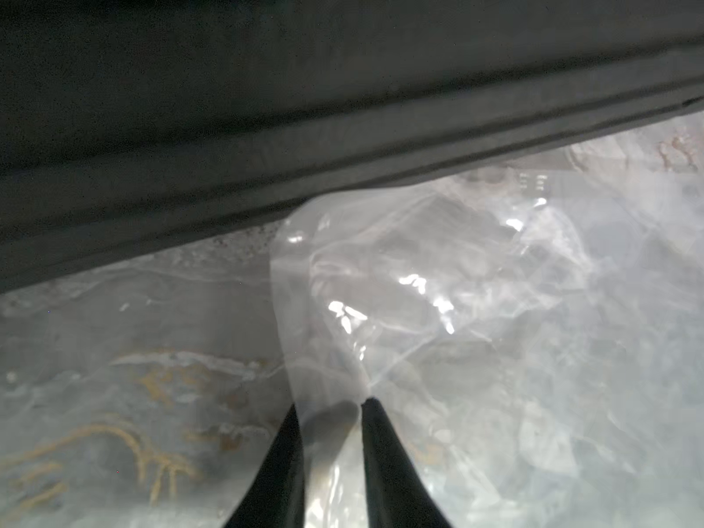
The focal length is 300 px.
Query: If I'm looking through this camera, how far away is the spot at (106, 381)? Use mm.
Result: 82
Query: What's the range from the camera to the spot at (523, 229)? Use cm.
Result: 11.8
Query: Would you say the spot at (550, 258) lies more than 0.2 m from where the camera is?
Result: nope
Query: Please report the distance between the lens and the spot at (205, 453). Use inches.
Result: 3.5
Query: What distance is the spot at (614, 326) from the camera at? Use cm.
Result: 12.9
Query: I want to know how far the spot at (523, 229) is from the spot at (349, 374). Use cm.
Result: 8.4
